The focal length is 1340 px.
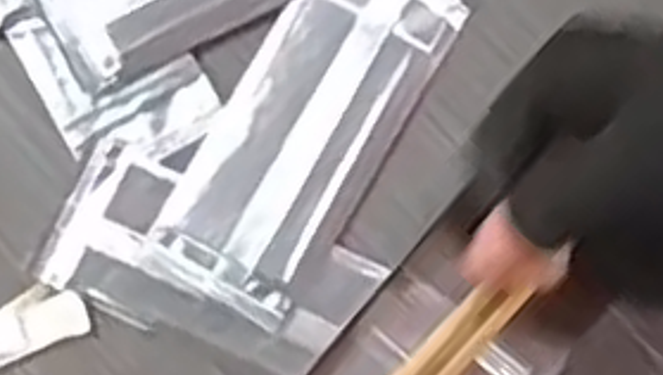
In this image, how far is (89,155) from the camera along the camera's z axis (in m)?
0.409

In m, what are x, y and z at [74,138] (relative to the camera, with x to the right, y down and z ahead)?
(-0.079, -0.015, 0.410)

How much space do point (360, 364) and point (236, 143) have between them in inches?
3.08

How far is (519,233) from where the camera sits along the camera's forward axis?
14.33 inches

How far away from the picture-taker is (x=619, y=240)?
0.351 metres

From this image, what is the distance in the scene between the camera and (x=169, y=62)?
41.6 centimetres

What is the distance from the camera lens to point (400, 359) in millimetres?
387

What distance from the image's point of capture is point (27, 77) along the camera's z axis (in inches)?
16.29

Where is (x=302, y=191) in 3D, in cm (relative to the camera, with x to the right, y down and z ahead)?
(-0.9, 0.1, 40.4)

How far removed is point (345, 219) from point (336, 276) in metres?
0.018

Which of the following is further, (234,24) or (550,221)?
(234,24)

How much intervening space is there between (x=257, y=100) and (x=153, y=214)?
4.8cm

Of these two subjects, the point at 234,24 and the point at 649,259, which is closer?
the point at 649,259

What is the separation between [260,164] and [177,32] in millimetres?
50

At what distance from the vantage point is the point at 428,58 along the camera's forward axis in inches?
16.67

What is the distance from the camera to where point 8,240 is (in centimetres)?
40.2

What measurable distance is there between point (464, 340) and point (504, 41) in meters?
0.102

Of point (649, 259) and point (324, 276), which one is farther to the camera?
point (324, 276)

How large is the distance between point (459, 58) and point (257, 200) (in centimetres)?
8.0

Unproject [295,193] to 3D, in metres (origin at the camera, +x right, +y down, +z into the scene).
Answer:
(-0.011, 0.002, 0.404)

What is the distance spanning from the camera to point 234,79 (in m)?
0.419
